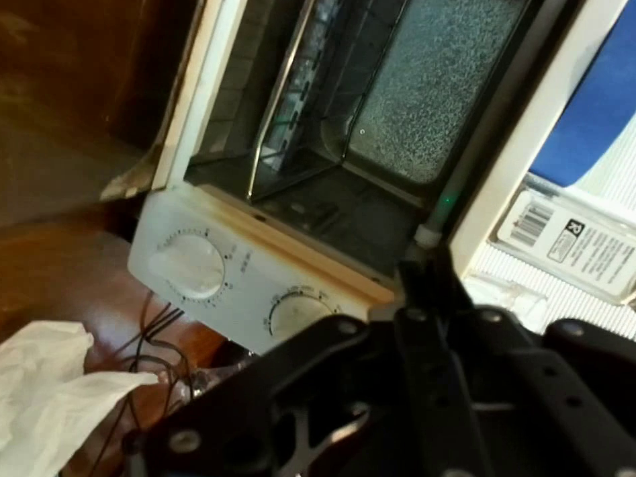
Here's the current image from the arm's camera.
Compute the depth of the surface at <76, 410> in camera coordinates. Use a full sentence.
The camera sees the surface at <76, 410> at a depth of 0.294 m.
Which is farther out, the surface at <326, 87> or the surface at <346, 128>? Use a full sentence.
In this photo, of the surface at <326, 87> and the surface at <346, 128>, the more distant one is the surface at <346, 128>.
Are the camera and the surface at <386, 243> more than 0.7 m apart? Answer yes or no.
no
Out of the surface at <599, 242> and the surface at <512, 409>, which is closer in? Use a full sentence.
Comparing the surface at <599, 242> and the surface at <512, 409>, the smaller distance from the camera belongs to the surface at <512, 409>.
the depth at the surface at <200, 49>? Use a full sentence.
The surface at <200, 49> has a depth from the camera of 0.250 m.
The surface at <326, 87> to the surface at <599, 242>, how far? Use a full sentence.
The surface at <326, 87> and the surface at <599, 242> sit about 0.220 m from each other.
